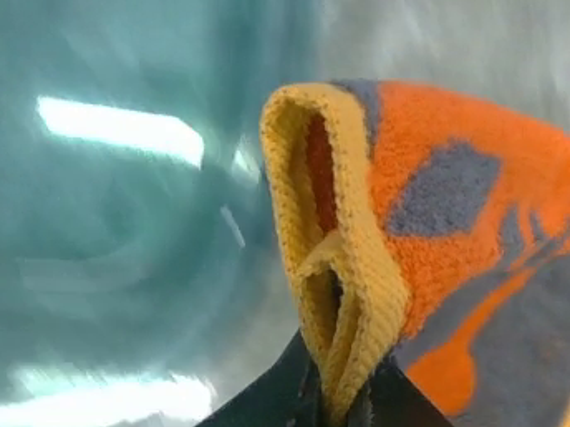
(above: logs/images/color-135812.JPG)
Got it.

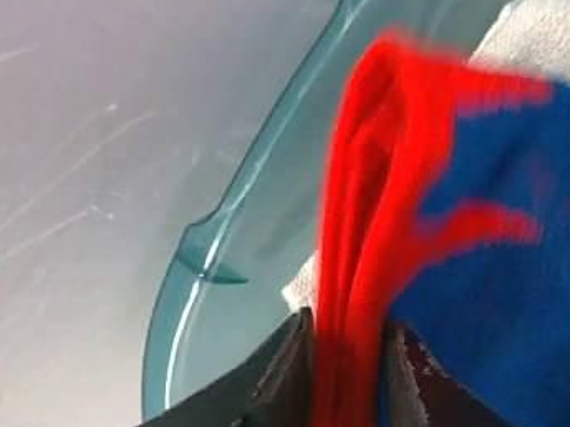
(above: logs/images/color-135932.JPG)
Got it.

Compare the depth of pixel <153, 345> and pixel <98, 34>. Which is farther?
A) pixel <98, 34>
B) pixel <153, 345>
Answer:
B)
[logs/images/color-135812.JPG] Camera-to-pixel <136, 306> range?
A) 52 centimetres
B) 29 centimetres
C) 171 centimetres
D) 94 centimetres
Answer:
B)
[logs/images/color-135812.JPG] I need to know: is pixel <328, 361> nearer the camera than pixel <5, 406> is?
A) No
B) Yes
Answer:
B)
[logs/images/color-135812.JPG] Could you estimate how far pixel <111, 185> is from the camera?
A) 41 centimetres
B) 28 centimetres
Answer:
B)
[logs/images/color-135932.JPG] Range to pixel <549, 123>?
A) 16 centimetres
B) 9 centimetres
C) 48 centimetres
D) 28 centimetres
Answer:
A)
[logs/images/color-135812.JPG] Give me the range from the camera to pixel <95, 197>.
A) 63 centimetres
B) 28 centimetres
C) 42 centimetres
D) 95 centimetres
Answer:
B)
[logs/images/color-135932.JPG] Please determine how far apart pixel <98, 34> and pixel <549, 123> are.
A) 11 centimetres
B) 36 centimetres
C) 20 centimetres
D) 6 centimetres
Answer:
A)
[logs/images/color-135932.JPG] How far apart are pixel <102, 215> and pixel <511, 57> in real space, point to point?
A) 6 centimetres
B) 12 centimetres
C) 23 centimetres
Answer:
B)
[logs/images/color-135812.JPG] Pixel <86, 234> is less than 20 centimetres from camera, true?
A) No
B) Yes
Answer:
A)
